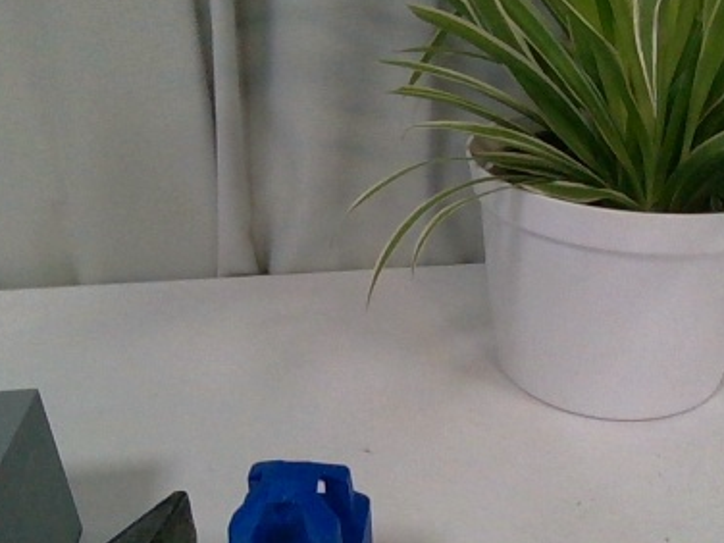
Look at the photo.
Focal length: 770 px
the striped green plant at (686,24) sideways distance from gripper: right: 10 centimeters
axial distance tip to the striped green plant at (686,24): 27 centimeters
